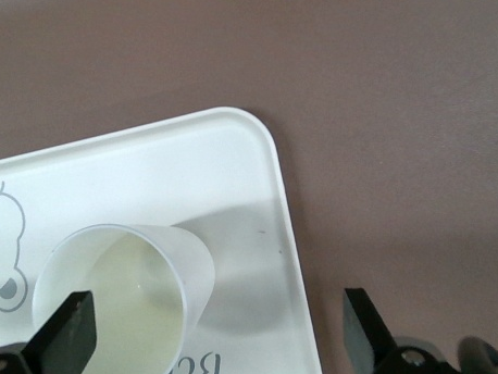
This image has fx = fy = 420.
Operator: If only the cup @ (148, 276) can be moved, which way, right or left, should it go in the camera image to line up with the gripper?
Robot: right
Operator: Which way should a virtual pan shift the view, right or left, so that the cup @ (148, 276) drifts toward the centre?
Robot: left
